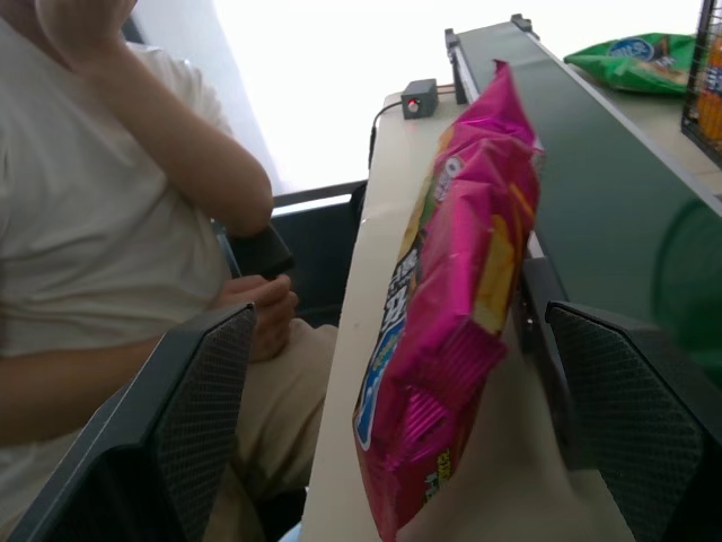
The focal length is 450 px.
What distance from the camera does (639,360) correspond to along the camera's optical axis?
0.071 meters

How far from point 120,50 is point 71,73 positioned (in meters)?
0.055

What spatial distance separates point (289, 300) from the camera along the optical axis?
566 millimetres

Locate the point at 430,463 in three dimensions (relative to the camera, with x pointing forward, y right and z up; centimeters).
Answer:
(11.8, 2.0, -5.2)

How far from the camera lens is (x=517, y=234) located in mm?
125

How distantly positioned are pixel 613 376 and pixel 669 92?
1.657 feet

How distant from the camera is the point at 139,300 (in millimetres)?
519

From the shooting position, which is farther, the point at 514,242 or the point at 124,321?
the point at 124,321

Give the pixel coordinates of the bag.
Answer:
[450, 315]

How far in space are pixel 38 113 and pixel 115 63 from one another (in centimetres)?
8.6

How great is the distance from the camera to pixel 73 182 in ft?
1.440

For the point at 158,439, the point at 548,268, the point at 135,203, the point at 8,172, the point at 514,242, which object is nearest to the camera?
the point at 158,439

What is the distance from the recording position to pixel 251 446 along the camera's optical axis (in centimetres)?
53.6

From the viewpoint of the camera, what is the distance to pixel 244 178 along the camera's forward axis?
0.550m

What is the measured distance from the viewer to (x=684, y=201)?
0.630 feet

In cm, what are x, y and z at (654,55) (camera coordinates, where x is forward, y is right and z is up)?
(46.9, 32.5, 23.8)

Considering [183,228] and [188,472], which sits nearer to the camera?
[188,472]

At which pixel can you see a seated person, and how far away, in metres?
(103, 226), 0.464 metres

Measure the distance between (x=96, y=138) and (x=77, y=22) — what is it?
107mm
